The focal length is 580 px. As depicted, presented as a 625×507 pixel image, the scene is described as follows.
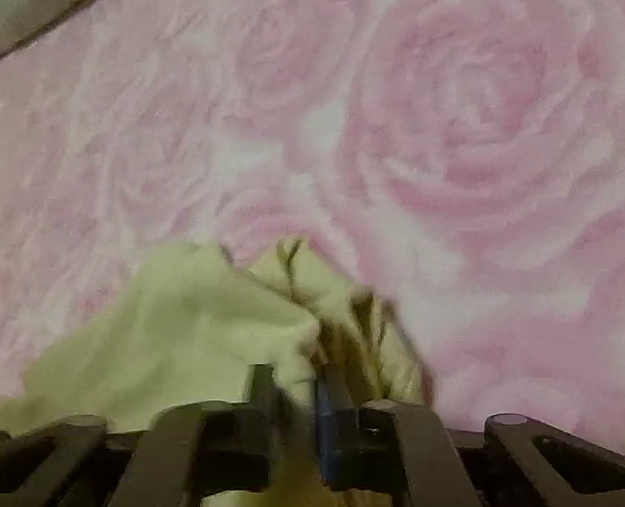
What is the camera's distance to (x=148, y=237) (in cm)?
32.4

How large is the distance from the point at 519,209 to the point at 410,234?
4.2 cm

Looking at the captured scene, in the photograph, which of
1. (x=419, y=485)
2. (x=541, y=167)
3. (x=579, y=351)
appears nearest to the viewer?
(x=419, y=485)

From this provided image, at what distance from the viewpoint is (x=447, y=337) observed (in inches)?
7.33

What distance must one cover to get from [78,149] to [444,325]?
1.199 feet

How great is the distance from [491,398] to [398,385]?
29mm

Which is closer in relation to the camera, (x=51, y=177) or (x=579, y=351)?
(x=579, y=351)

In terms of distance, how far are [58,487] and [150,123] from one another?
1.083 ft

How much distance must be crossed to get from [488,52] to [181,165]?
185 millimetres

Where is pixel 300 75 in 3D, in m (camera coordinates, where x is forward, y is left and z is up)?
(0.281, 0.006, 0.087)

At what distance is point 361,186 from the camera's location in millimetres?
233

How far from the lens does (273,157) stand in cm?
27.3

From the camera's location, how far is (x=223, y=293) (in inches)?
6.21

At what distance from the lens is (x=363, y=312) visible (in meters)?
0.20

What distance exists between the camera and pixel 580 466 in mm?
79

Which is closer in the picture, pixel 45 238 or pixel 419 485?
pixel 419 485

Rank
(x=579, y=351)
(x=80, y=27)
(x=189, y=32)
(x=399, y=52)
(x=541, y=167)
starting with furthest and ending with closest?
(x=80, y=27), (x=189, y=32), (x=399, y=52), (x=541, y=167), (x=579, y=351)

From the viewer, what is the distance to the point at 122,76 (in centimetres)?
43.4

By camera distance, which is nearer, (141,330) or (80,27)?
(141,330)

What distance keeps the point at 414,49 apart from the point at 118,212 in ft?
0.71

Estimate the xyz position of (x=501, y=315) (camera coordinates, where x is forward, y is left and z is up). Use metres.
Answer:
(0.176, -0.059, -0.019)

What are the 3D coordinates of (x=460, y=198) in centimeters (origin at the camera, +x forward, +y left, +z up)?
(20.0, -5.2, 1.9)

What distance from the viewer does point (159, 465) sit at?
77mm
